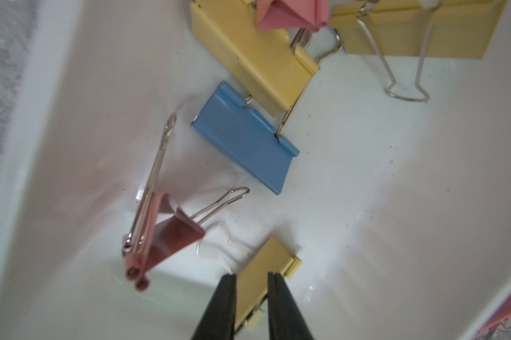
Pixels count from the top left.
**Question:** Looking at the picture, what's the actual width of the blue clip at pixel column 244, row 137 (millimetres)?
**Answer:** 26 mm

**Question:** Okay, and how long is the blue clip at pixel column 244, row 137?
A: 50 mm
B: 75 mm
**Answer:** A

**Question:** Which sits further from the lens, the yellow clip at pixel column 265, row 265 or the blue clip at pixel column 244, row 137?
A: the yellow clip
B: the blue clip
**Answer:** A

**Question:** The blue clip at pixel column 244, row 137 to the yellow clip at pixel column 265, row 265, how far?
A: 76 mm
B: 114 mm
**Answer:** A

